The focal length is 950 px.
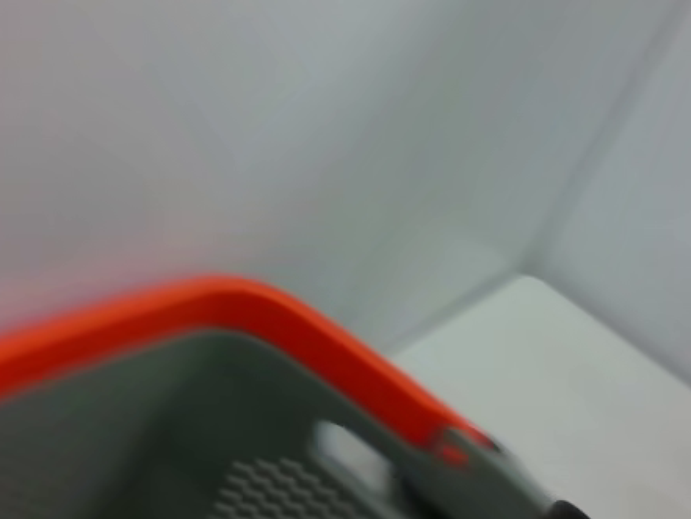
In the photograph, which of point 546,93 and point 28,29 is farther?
point 546,93

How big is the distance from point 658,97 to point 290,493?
0.559 metres

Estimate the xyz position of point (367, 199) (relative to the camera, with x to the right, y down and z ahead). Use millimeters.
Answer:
(13, -35, 561)

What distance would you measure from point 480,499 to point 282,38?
21.0 centimetres

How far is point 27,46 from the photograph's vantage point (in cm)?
29.6

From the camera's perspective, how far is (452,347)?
0.794m

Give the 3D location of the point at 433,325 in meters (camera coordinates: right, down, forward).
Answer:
(0.074, 0.056, 0.810)

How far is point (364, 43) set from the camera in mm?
450

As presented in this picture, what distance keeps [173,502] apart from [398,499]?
0.121 meters

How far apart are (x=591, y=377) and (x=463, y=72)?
38.1 centimetres

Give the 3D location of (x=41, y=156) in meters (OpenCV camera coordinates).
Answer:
(-0.105, -0.036, 0.329)

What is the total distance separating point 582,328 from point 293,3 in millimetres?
592

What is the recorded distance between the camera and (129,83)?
1.120ft

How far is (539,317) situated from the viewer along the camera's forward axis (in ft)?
2.913

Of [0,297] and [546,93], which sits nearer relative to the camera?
[0,297]

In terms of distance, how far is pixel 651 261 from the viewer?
90.3cm

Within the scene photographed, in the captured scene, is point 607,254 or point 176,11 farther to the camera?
point 607,254

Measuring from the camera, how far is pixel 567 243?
3.106 ft

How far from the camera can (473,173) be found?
67.7 centimetres

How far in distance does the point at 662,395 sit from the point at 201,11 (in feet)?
2.129

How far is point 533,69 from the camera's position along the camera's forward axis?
64.4cm

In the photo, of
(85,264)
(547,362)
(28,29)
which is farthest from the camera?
(547,362)

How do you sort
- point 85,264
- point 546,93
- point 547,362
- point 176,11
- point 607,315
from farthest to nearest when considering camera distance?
point 607,315 > point 547,362 > point 546,93 > point 85,264 > point 176,11
